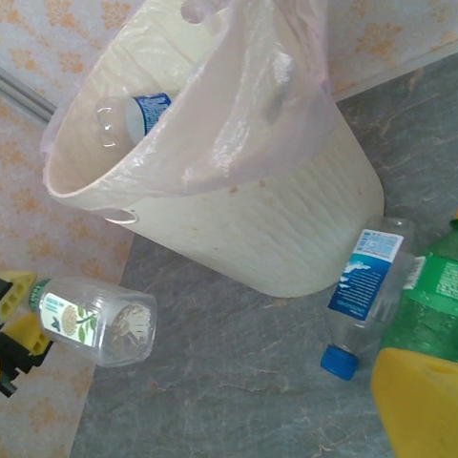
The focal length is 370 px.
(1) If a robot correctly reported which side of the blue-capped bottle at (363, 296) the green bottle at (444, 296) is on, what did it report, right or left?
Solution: right
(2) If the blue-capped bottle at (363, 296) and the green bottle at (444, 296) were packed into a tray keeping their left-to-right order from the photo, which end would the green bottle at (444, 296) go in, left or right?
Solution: right
